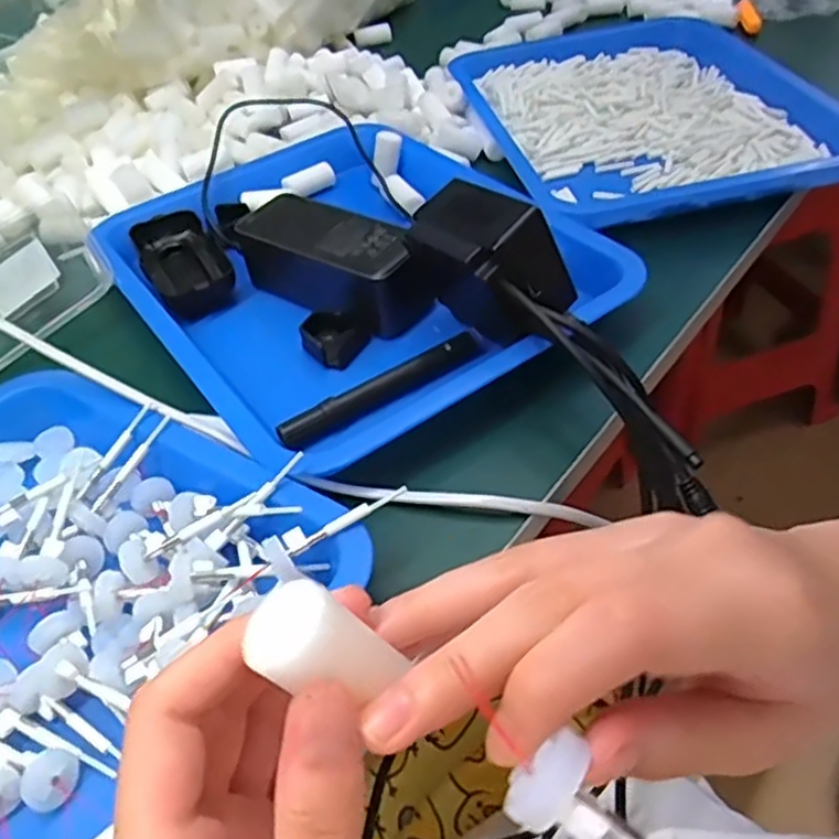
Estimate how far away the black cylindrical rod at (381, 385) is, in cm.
42.5
